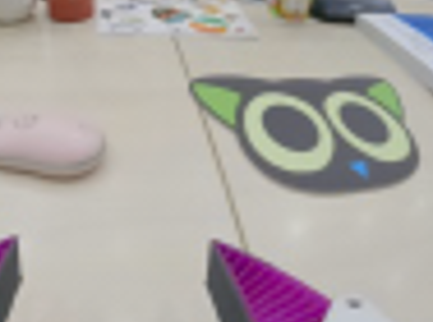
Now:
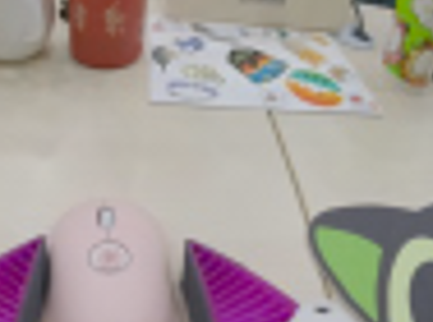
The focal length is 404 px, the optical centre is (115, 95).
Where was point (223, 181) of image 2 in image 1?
[139, 67]
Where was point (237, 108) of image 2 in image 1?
[152, 35]
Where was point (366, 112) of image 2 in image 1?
[246, 36]
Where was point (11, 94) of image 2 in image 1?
[13, 38]
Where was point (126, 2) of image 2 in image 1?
out of view
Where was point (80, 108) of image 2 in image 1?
[56, 41]
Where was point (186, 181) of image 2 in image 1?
[117, 68]
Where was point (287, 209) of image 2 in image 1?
[178, 78]
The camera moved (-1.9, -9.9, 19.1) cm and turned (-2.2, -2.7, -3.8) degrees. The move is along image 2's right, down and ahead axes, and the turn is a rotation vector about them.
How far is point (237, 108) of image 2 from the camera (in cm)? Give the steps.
Same point in image 1: (152, 35)
Lens distortion: small
Corrected for the turn = (152, 35) rotated by (2.2, 2.7, 3.8) degrees = (176, 22)
Disparity in y = 22 − 108 = -86 px
Pixels from centre = 22 − 95 = -73 px
Depth = (focal length × move down − pixels from centre × move ahead) / disparity = (404 × (-9.9) − (-73) × 19.1) / (-86) = (-3999.6 − (-1394.3)) / (-86) = -2605.3 / (-86) = 30.3 cm
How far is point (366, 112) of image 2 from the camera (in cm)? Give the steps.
Same point in image 1: (246, 36)
Lens distortion: too large to triangulate
Depth ≈ 30.1 cm
